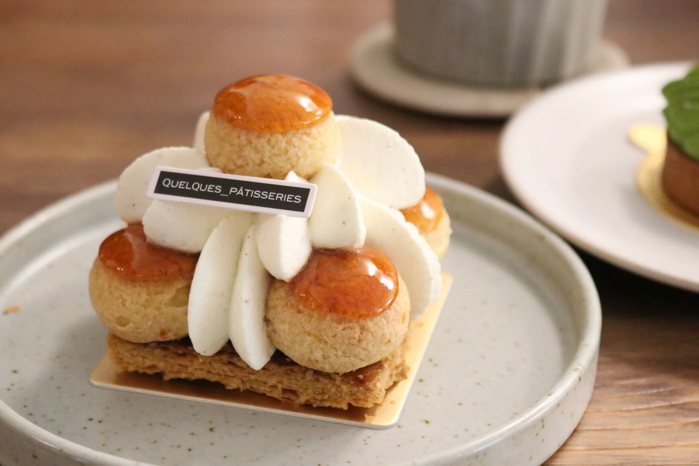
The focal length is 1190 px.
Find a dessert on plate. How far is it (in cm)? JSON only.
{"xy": [277, 262], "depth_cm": 28.8}
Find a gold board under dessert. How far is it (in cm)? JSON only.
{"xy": [277, 406], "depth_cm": 30.1}
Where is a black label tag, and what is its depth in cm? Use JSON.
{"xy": [232, 192], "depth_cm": 29.3}
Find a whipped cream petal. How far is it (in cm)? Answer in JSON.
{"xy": [249, 306], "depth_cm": 29.1}
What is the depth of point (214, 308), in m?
0.297
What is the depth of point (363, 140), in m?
0.314
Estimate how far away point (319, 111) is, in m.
0.298
